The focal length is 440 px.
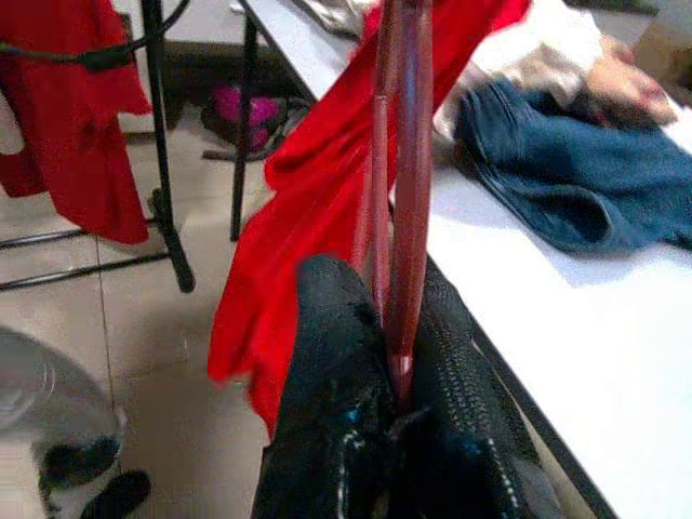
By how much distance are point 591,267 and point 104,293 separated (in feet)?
3.282

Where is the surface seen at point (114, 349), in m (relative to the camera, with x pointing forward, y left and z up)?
(0.908, 0.484, -0.197)

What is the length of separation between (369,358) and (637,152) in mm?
420

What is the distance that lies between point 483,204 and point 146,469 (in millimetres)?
724

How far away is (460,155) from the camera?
1.421 feet

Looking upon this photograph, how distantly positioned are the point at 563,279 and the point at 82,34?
69.1 centimetres

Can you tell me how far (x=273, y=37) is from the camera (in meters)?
0.526

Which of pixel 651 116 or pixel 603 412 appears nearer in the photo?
pixel 603 412

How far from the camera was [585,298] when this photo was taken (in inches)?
12.85

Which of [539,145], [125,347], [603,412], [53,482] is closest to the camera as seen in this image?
[603,412]

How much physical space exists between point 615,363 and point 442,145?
0.252 metres

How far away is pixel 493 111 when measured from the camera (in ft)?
1.202

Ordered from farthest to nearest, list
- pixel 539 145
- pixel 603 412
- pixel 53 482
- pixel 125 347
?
1. pixel 125 347
2. pixel 53 482
3. pixel 539 145
4. pixel 603 412

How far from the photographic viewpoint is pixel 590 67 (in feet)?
1.349

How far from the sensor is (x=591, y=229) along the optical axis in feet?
1.164

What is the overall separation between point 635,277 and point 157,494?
766 millimetres

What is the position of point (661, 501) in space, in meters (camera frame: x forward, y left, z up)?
(0.225, -0.160, -0.126)

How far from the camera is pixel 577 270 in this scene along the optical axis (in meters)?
0.347

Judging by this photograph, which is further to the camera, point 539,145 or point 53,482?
point 53,482

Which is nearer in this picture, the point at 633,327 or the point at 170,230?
the point at 633,327

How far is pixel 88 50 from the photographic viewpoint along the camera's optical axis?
25.05 inches

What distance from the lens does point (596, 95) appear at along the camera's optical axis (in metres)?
0.400

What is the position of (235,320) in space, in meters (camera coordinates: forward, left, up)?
(0.458, 0.117, -0.069)
